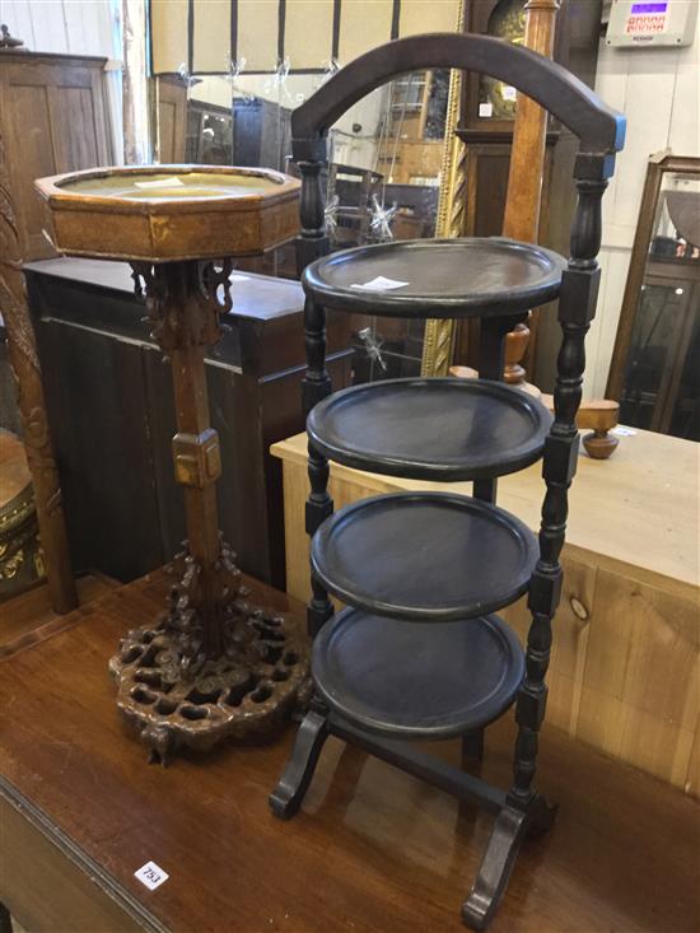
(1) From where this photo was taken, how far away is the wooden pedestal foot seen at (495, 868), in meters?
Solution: Approximately 1.342m.
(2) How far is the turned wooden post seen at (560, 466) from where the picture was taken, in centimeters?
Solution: Approximately 120.5cm.
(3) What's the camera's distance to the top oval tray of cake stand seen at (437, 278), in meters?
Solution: Approximately 1.254m.
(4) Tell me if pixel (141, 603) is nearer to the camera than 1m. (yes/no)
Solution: No.
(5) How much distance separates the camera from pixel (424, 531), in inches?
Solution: Approximately 55.3in.
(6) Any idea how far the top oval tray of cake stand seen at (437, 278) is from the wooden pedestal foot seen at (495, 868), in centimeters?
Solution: Approximately 63.5cm.
